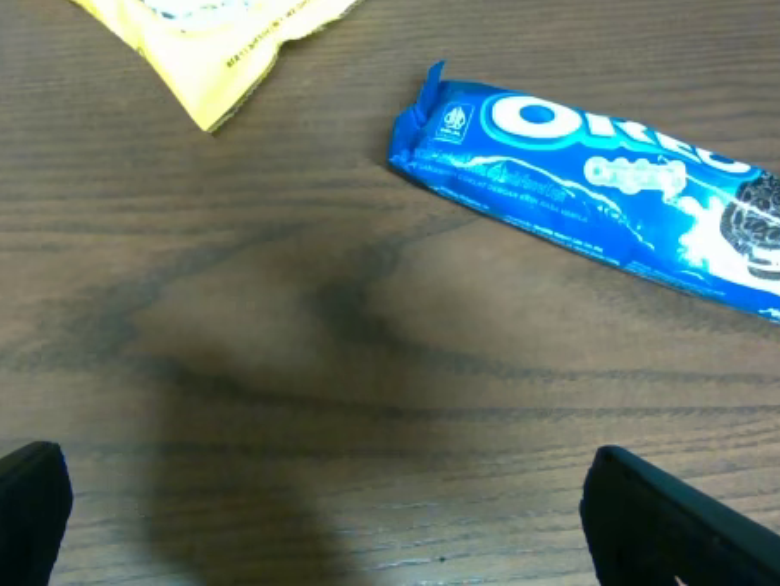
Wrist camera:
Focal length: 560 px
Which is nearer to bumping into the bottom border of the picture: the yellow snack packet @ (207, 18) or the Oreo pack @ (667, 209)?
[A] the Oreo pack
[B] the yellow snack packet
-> [A] the Oreo pack
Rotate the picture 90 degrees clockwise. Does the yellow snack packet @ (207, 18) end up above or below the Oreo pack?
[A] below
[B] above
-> [B] above
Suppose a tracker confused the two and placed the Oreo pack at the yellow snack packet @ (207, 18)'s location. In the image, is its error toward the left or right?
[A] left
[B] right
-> [A] left
